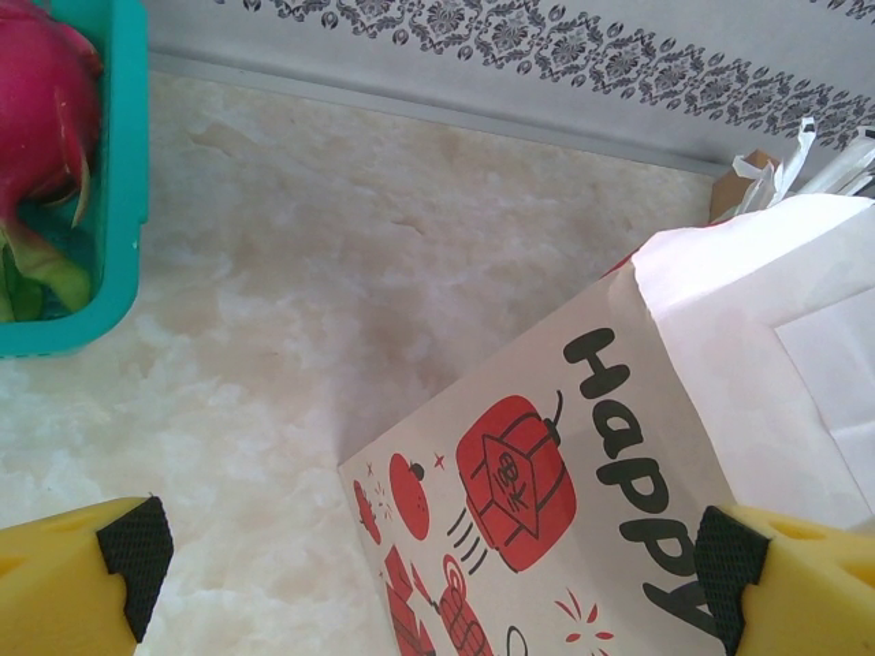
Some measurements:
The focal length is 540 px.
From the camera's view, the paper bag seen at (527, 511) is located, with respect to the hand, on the right.
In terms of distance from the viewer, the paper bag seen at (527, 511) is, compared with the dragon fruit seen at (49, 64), closer.
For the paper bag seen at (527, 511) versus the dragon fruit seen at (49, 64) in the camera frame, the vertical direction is down.
